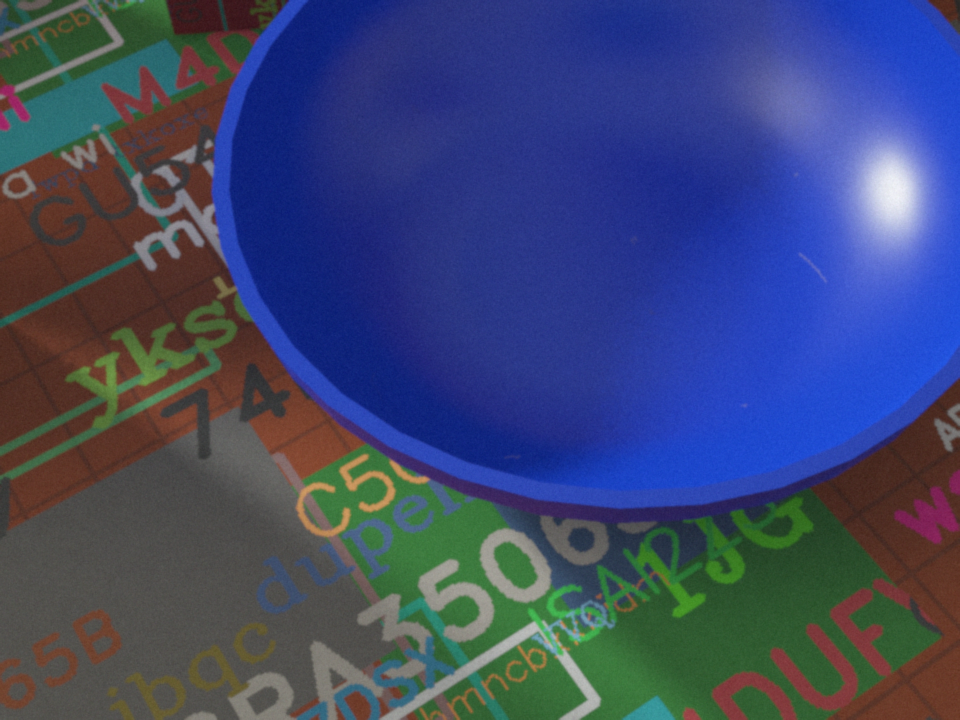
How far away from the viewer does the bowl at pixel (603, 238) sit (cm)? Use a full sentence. From the viewpoint of this photo, the bowl at pixel (603, 238) is 28.9 cm away.
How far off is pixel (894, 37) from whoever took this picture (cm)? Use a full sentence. From where the picture was taken, pixel (894, 37) is about 28.0 cm away.
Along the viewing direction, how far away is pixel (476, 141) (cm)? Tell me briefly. From the lens, pixel (476, 141) is about 30.2 cm away.
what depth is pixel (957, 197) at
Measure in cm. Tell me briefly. The scene depth at pixel (957, 197) is 26.5 cm.
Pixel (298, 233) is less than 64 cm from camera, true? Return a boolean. True
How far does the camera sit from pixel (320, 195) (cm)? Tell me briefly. Along the camera's viewing axis, pixel (320, 195) is 28.1 cm out.
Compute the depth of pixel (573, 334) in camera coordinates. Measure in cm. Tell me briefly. Pixel (573, 334) is at a depth of 27.6 cm.
